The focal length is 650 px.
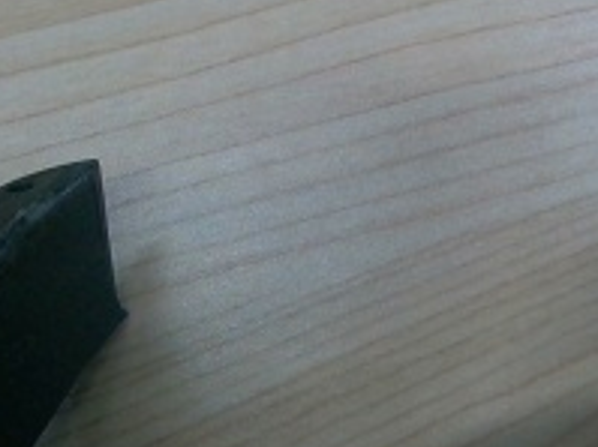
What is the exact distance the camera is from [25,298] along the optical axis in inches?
2.83

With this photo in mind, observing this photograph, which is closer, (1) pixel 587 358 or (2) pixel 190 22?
(1) pixel 587 358

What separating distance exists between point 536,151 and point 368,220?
31 millimetres

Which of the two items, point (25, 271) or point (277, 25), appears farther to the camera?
point (277, 25)

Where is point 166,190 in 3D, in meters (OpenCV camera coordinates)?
(-0.021, -0.005, 0.107)

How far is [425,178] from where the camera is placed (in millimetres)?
104

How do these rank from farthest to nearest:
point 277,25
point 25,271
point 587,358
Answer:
point 277,25
point 587,358
point 25,271

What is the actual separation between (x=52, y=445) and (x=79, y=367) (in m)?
0.020

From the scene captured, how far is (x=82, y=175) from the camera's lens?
0.270 feet

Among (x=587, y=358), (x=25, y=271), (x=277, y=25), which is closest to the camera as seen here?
(x=25, y=271)

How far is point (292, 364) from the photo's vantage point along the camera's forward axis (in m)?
0.096

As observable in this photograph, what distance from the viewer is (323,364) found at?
96 mm

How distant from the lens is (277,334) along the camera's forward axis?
3.84 inches

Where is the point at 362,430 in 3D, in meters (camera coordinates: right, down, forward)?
(0.009, 0.028, 0.092)

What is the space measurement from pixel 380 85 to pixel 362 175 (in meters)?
0.017

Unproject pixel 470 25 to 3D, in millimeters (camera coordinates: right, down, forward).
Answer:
(31, -36, 114)

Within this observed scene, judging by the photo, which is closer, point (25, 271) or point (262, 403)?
point (25, 271)

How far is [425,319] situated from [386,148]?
29mm

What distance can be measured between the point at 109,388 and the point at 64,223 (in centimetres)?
3.0

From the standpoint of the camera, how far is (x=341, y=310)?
0.322ft

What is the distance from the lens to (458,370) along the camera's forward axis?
0.307ft

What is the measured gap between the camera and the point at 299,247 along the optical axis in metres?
0.102

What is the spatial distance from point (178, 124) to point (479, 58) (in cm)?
5.3
